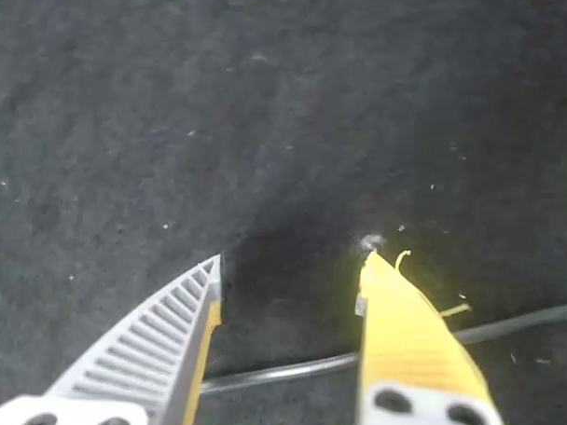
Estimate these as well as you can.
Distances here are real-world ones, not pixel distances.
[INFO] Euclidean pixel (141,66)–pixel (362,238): 87 mm
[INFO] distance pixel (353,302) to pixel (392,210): 32 mm
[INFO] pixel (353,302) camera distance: 139 mm
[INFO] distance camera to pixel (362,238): 136 mm
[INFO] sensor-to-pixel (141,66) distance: 129 mm
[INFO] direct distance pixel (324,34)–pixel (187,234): 75 mm
